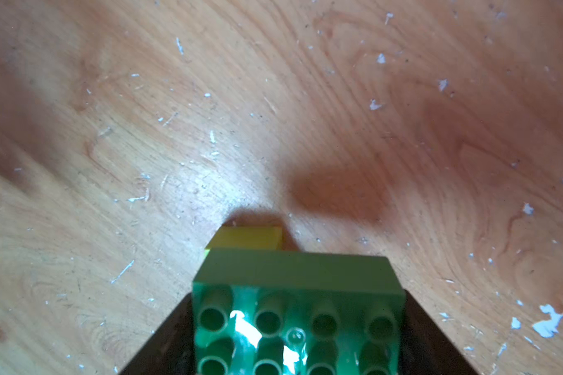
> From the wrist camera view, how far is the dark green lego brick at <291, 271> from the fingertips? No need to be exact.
2 cm
